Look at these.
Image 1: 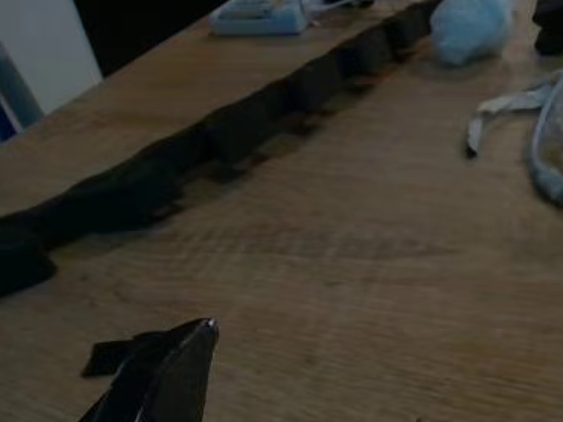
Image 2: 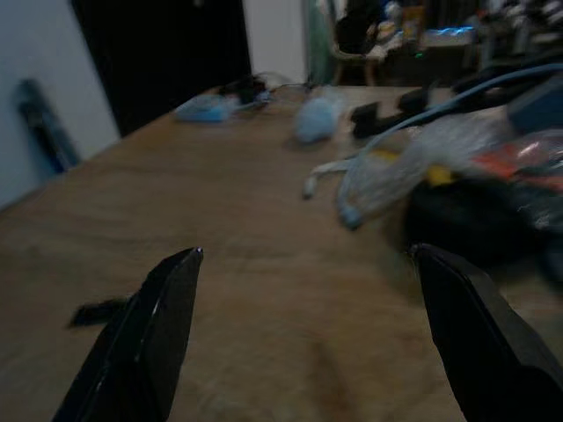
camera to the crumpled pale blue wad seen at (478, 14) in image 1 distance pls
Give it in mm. 388 mm, roughly.
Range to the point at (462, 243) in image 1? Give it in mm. 234 mm.
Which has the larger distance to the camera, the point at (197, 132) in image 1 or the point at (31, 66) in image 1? The point at (31, 66) in image 1 sits farther back.
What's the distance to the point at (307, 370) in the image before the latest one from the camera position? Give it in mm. That's 196 mm.
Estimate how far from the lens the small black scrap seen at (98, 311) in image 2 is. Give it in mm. 217 mm or so.
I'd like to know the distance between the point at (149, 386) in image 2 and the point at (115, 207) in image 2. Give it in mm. They're about 291 mm apart.
